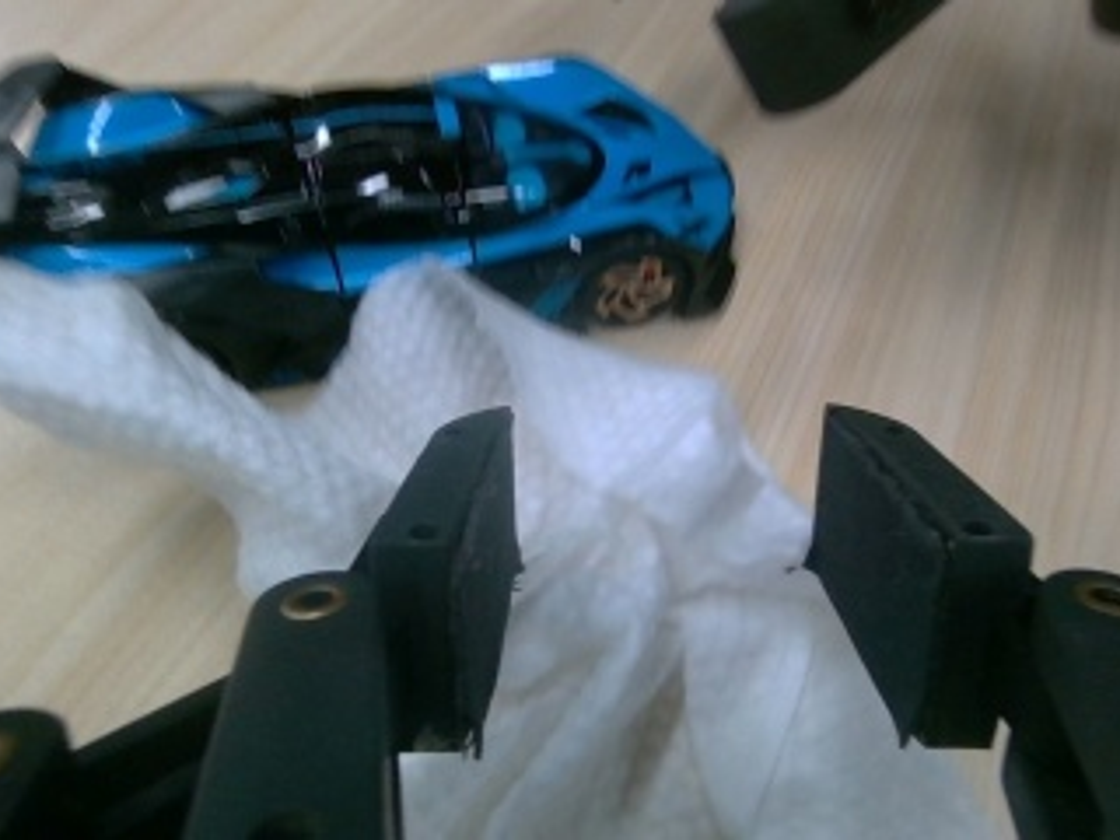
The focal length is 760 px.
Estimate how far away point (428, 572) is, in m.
0.065
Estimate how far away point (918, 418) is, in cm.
15.7
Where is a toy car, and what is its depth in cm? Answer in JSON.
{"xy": [243, 197], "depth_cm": 13.7}
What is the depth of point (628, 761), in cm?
9.4
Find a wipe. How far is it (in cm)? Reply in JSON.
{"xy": [691, 722], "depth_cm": 9.6}
